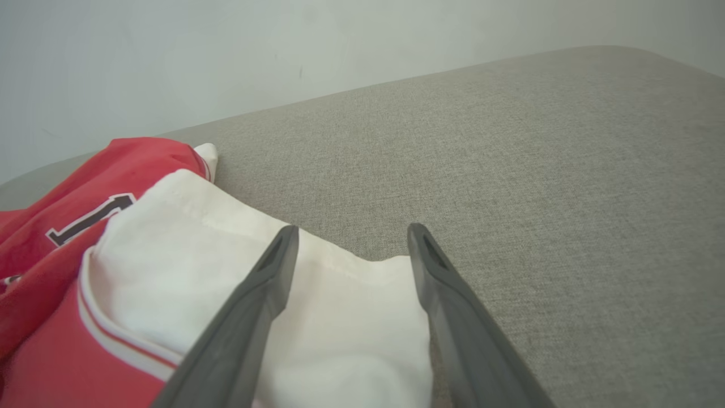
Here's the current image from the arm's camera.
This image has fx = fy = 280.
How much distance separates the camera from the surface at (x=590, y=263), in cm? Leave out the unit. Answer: 12.3
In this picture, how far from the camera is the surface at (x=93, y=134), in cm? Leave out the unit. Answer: 56.0
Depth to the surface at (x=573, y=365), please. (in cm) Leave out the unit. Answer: 9.9
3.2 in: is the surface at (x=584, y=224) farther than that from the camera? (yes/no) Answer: Yes.
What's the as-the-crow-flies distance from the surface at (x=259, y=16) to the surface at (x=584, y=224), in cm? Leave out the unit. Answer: 53.4
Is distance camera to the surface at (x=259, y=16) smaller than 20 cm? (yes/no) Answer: No.
